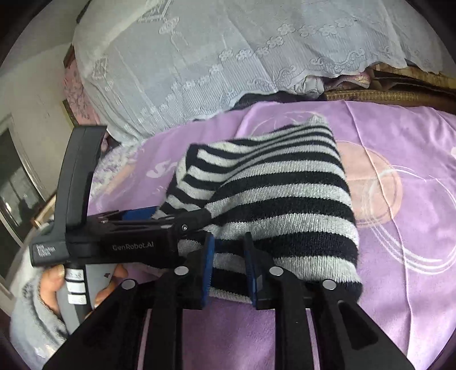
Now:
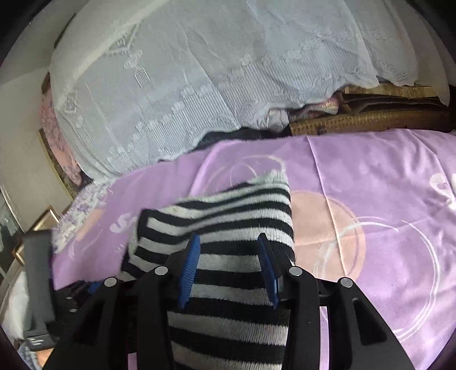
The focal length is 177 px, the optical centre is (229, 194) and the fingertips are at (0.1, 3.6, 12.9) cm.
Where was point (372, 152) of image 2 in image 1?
[402, 118]
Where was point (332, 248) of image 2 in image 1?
[374, 184]
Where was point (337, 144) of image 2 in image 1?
[372, 108]
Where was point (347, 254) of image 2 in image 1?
[388, 191]
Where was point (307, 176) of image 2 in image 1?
[347, 130]
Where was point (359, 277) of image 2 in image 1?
[399, 211]
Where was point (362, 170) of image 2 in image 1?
[394, 131]
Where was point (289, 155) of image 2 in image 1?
[329, 112]
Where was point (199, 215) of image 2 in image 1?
[248, 150]
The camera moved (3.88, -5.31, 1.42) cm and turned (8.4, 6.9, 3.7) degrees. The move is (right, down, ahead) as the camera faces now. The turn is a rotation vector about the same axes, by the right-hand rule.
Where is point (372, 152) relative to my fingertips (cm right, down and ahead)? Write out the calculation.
Same point in image 1: (402, 118)
Lens distortion: too large to triangulate
Depth ~ 21.2 cm
Right of the camera ~ 23.4 cm
Down from the camera ~ -6.8 cm
Offset = (right, down, depth) - fingertips = (23.4, -6.8, 21.2) - (0.1, 3.6, 12.9) = (23.3, -10.4, 8.3) cm
Between the fingers? no
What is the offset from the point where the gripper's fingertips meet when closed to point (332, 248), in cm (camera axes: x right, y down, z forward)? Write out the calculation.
Same point in image 1: (374, 184)
Lens distortion: too large to triangulate
Depth ~ 15.5 cm
Right of the camera ~ 10.7 cm
Down from the camera ~ 5.6 cm
Offset = (right, down, depth) - fingertips = (10.7, 5.6, 15.5) - (0.1, 3.6, 12.9) = (10.6, 2.0, 2.6) cm
Between the fingers? no
